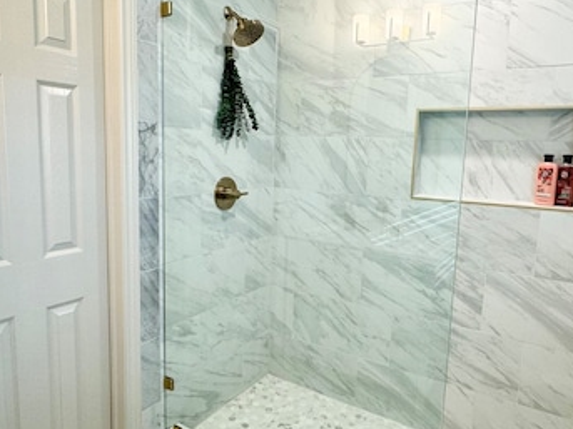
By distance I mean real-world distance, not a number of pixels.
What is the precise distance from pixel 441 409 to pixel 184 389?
1098mm

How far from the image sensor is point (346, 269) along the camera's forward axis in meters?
2.09

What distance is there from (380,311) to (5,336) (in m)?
1.47

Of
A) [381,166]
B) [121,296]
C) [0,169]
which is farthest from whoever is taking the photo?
[381,166]

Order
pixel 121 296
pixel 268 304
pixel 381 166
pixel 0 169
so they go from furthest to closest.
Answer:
pixel 268 304 → pixel 381 166 → pixel 121 296 → pixel 0 169

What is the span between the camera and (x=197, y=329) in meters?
1.99

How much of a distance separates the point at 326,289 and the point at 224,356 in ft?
2.00

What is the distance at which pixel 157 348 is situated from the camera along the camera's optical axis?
1.77 m

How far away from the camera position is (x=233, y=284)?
2.15 metres

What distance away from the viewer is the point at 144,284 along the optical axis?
1675mm

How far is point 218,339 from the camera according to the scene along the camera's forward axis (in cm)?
211

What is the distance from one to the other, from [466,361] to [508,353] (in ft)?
0.57

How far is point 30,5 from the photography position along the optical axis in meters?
1.31

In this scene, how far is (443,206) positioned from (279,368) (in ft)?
4.08

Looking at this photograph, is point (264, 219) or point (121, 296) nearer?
point (121, 296)

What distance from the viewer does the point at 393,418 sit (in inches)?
76.9

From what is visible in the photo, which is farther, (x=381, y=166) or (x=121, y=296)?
(x=381, y=166)

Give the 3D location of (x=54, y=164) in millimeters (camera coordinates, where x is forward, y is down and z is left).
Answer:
(1417, -167, 765)

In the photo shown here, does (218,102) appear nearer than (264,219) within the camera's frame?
Yes

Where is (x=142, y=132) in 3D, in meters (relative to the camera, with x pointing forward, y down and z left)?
(1.59, -0.31, 0.53)

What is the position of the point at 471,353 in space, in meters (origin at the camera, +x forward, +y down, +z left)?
(1.84, 0.59, -0.80)

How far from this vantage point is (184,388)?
1.93 m

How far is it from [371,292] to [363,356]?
32cm
